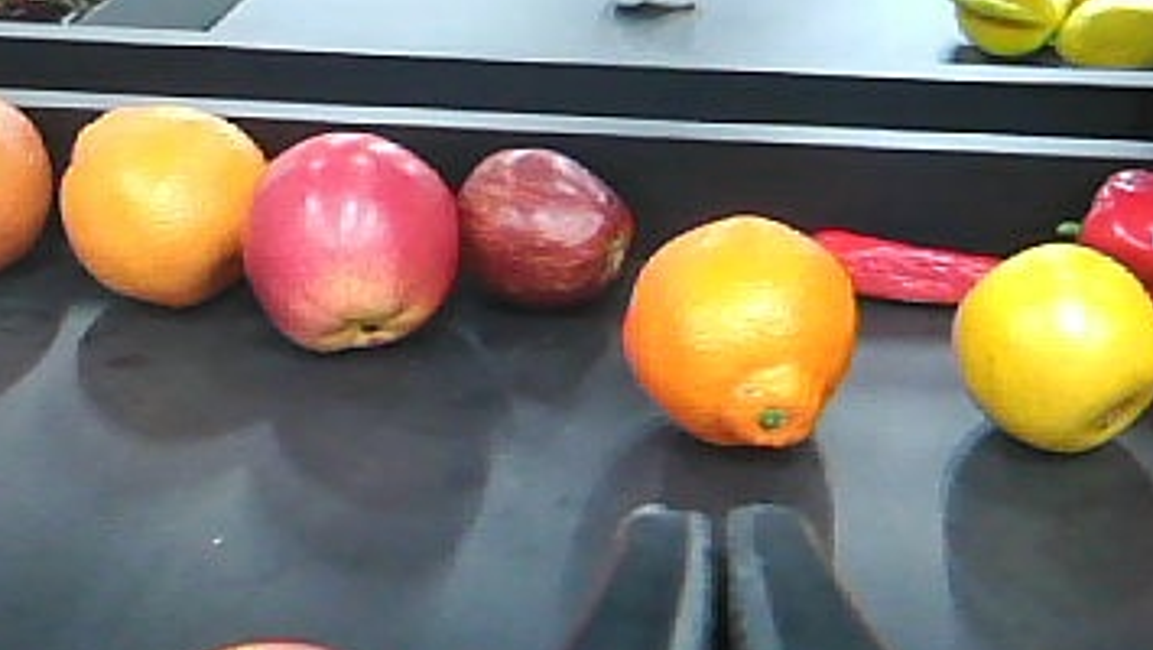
The breadth of the orange fruit at <738, 336> is about 0.09 m.
Seen from the camera, the orange fruit at <738, 336> lies at a depth of 0.61 m.
